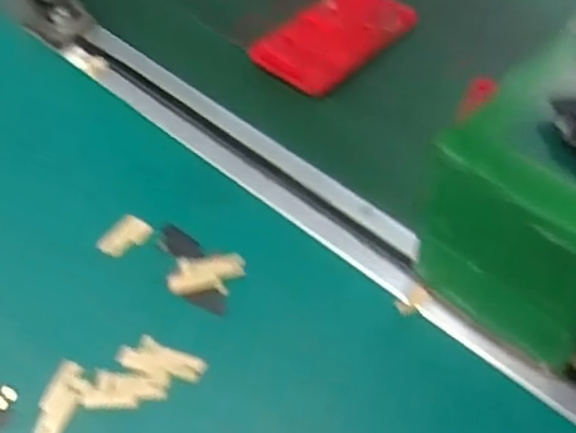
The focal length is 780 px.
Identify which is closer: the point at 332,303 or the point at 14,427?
the point at 14,427

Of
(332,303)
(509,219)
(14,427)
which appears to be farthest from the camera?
(332,303)

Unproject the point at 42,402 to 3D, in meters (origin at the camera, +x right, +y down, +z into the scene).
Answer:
(-0.118, 0.089, 0.380)

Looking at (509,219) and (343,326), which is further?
(343,326)

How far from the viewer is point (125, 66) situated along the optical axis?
0.534 meters

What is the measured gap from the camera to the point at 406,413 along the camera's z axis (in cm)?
39.6

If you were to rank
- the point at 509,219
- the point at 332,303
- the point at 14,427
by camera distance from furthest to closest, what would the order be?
1. the point at 332,303
2. the point at 14,427
3. the point at 509,219

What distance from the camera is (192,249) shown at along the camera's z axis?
1.430ft

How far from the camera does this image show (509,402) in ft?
1.281

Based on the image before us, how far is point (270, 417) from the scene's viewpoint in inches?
15.21

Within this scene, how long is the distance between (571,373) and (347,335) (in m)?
0.113

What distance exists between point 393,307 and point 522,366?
0.071 m

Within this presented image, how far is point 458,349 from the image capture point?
400 mm

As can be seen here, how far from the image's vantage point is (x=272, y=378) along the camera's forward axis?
0.393 m

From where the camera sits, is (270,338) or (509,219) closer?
(509,219)

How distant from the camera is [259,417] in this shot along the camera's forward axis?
0.386 meters

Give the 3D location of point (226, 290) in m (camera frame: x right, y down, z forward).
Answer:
(-0.033, 0.040, 0.420)

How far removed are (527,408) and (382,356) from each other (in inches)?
2.98

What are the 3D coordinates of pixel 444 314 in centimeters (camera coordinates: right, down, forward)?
(8.2, 5.2, 41.0)

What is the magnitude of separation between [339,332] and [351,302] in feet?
0.059

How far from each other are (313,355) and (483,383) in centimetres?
8.7

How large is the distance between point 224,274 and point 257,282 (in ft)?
0.061

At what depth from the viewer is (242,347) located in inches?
15.76
